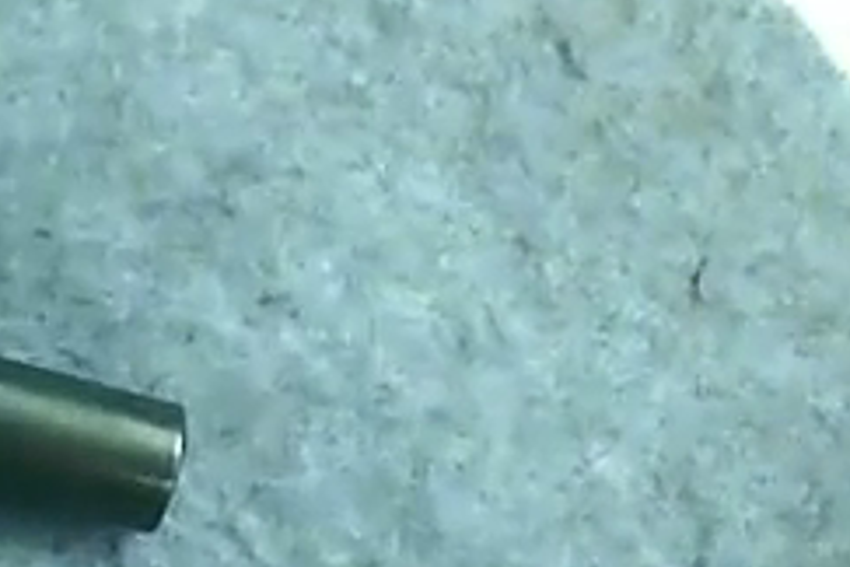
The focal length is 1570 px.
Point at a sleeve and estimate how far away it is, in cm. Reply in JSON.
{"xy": [47, 435], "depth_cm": 20.0}
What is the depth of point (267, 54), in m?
0.24
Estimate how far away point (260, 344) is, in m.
0.23
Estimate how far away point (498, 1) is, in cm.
25.5
